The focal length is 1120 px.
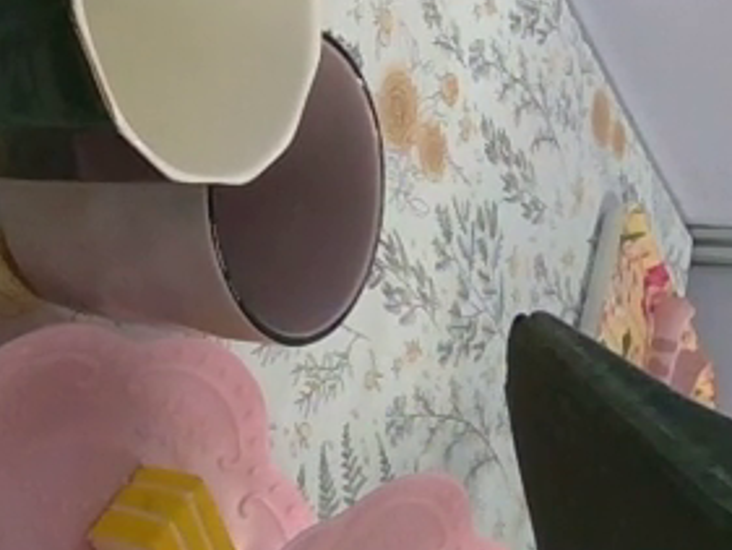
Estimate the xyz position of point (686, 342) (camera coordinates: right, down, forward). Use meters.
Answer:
(0.244, 0.050, 0.905)

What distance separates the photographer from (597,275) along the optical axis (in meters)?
0.78

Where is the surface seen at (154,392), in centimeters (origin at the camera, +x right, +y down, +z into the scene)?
(-7.1, 3.8, 36.9)

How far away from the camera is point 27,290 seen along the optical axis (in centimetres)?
33.6

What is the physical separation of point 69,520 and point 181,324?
85 mm

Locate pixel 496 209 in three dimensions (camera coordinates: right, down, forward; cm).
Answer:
(7.1, -3.8, 63.8)

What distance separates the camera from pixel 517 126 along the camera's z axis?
66.0cm

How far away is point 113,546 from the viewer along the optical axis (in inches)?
13.99

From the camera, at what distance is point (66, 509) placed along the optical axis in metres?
0.35

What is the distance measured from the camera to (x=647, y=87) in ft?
2.77

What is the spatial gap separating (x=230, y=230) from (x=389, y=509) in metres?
0.11

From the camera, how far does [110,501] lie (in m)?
0.37

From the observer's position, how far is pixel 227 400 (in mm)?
396

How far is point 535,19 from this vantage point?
682mm
